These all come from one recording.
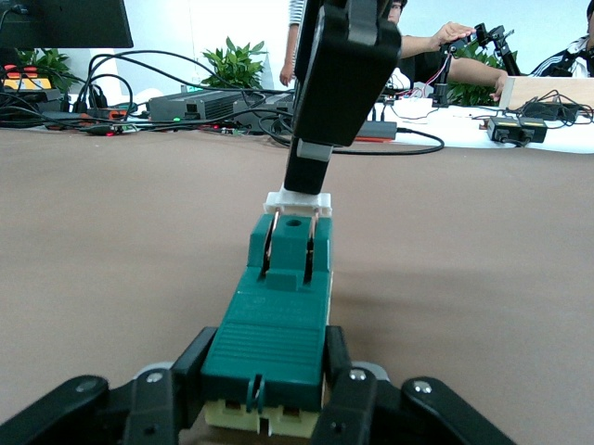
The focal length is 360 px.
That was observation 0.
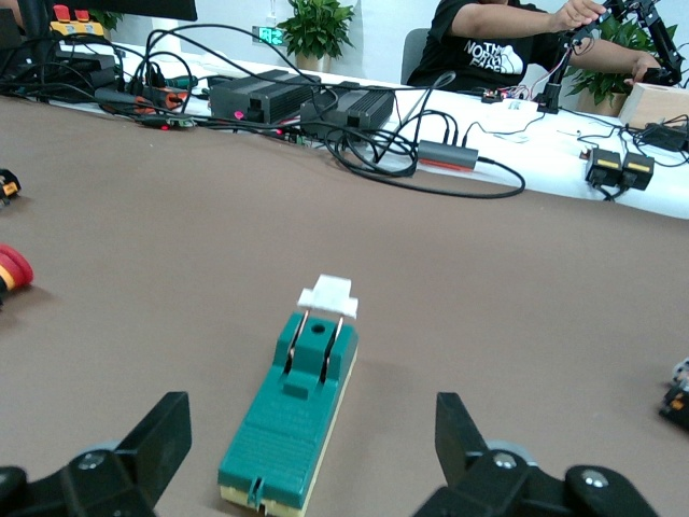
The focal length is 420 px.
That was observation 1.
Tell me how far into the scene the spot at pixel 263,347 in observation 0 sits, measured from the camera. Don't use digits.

five inches

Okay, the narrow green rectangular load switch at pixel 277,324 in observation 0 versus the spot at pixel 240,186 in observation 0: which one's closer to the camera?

the narrow green rectangular load switch at pixel 277,324 in observation 0

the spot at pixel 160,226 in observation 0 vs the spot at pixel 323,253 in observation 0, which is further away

the spot at pixel 160,226 in observation 0

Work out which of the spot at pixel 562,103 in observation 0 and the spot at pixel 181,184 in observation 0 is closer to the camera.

the spot at pixel 181,184 in observation 0

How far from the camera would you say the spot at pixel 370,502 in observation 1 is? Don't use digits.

nine inches

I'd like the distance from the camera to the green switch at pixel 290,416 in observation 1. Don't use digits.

nine inches

